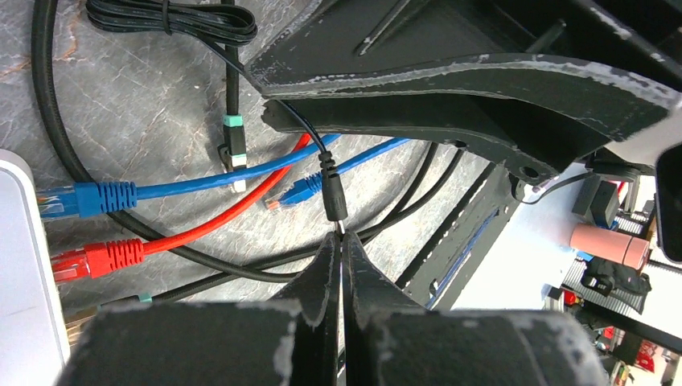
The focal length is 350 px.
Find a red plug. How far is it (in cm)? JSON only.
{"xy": [96, 260], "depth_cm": 15.0}
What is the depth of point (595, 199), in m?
0.763
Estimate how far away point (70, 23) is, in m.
0.138
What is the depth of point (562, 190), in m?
0.668
